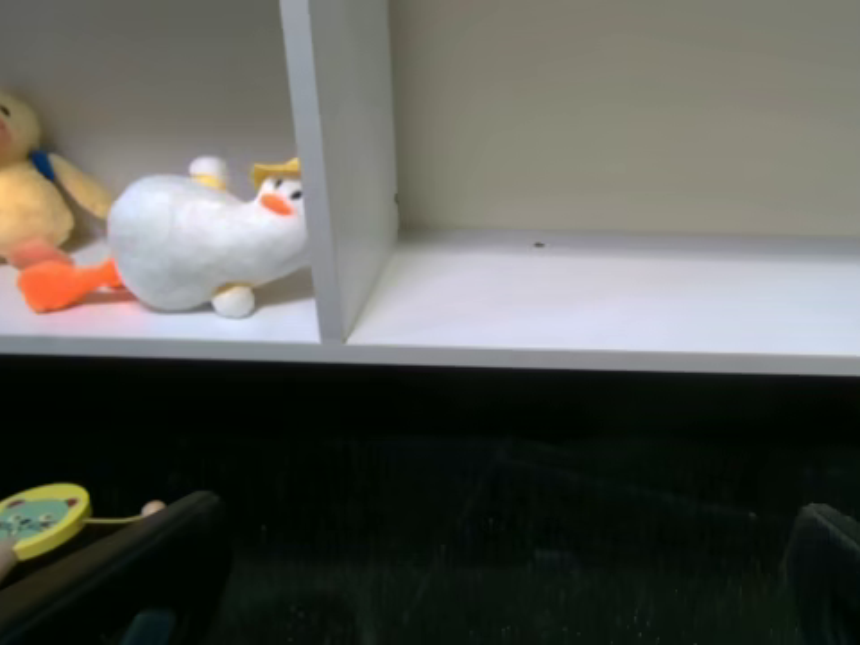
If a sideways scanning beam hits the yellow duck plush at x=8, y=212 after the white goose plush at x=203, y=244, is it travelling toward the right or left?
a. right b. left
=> b. left
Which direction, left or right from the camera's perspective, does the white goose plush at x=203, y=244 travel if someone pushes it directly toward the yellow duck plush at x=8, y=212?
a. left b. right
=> a. left
